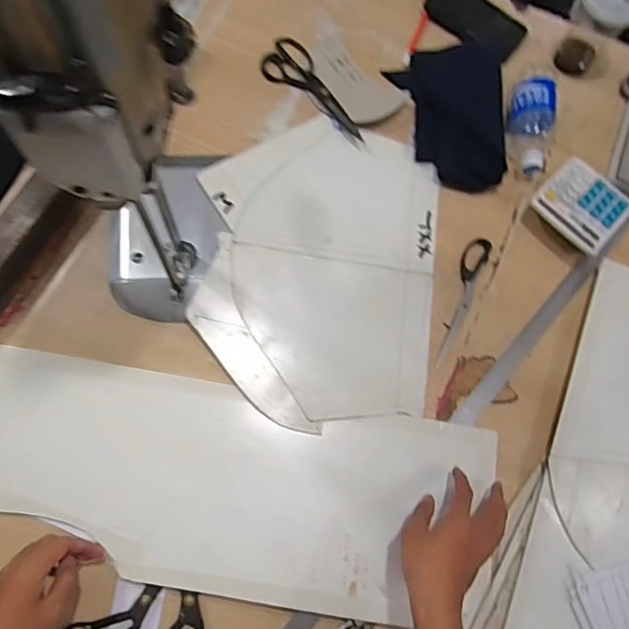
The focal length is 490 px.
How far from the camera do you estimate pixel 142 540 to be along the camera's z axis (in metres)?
0.575

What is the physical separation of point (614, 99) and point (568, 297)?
38.0 centimetres

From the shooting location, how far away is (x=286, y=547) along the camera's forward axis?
580 mm

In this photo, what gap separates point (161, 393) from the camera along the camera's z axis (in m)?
0.642

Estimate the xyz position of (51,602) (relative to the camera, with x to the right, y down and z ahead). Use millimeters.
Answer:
(-265, 290, 460)

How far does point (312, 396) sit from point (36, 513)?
1.244ft

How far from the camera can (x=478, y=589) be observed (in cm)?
60.0

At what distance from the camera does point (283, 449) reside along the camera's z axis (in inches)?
24.50

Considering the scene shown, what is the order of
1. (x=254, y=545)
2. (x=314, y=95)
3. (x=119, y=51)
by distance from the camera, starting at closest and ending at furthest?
1. (x=119, y=51)
2. (x=254, y=545)
3. (x=314, y=95)

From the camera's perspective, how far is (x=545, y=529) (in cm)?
61.7

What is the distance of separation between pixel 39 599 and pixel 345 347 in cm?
46.0

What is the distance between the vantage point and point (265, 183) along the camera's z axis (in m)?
0.754

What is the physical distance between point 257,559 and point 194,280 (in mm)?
376

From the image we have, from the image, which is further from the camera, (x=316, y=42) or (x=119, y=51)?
(x=316, y=42)

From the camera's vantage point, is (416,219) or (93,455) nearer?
(93,455)

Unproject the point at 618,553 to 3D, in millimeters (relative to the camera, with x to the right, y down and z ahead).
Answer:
(380, 299, 612)

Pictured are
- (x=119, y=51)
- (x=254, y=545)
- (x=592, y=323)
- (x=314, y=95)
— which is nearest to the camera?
(x=119, y=51)

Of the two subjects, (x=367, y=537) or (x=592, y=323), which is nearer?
(x=367, y=537)

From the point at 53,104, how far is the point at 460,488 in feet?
1.814

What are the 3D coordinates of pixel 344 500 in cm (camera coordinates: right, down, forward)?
(3.7, 23.6, 61.0)

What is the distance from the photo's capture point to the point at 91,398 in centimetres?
63.4

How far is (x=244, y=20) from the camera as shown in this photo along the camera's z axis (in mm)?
872

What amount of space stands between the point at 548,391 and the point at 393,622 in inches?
14.48
